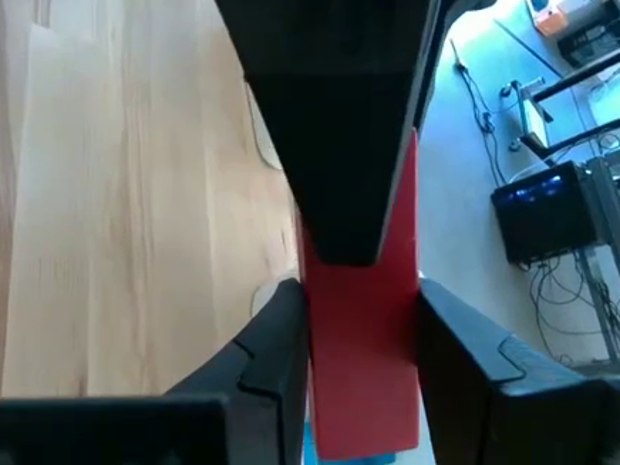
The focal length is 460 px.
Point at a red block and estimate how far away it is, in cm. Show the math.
Location: (363, 297)
Edges: (308, 299), (415, 297)
Apparent size = sqrt((415 - 308)**2 + (299 - 297)**2) = 107 px
Actual size ~ 2.2 cm
Distance = focal length * actual size / apparent size = 460 * 2.2 / 107 = 9.5 cm
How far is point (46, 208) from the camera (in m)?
0.295
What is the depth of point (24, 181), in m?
0.291
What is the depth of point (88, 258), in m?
0.302
